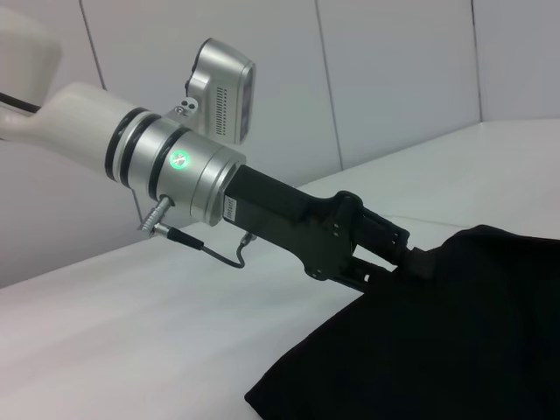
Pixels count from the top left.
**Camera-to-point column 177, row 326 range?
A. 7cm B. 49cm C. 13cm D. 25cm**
B

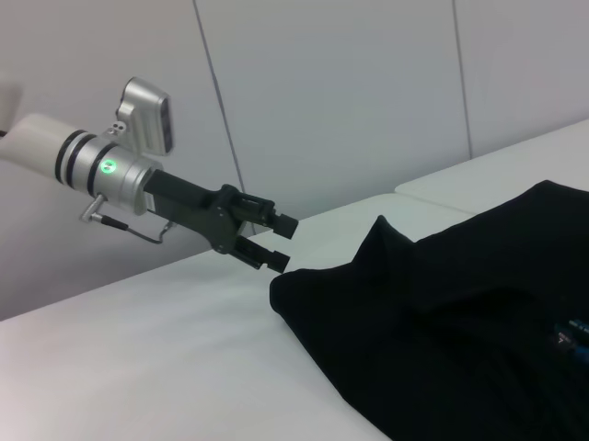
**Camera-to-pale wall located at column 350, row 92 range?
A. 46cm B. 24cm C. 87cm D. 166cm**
C

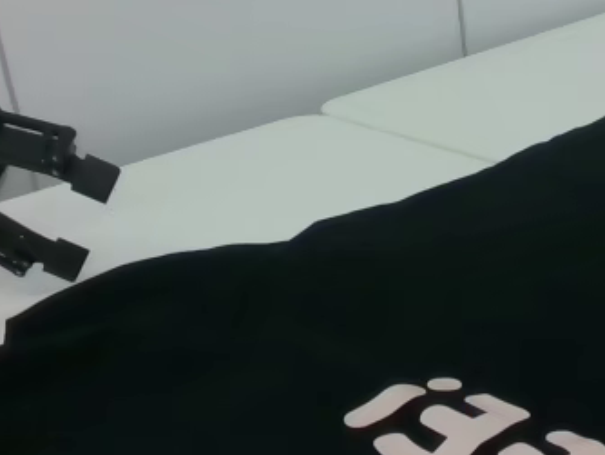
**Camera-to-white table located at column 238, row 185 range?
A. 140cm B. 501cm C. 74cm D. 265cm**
C

